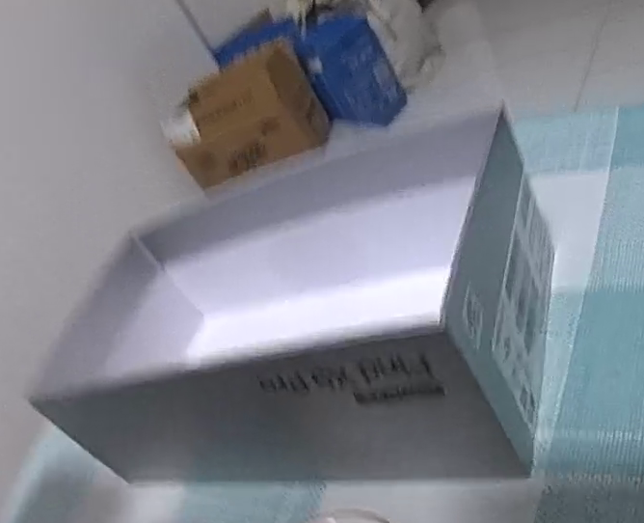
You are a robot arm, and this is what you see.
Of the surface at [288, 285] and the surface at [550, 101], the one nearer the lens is the surface at [288, 285].
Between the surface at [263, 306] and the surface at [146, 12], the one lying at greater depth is the surface at [146, 12].
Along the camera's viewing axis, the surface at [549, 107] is 1.183 m out.
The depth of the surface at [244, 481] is 0.202 m.
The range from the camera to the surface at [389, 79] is 1.444 m.
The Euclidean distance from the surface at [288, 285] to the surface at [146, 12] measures 1.200 m.
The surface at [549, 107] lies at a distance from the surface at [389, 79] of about 0.422 m.
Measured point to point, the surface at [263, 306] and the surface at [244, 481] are 0.097 m apart.
